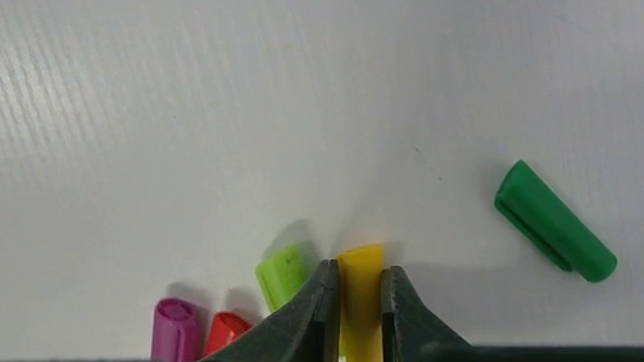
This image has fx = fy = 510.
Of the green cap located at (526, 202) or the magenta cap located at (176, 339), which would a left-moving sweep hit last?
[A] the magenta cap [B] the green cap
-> A
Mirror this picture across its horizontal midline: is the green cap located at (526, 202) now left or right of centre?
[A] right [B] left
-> A
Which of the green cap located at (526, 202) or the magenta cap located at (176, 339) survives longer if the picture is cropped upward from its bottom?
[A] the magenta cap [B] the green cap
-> B
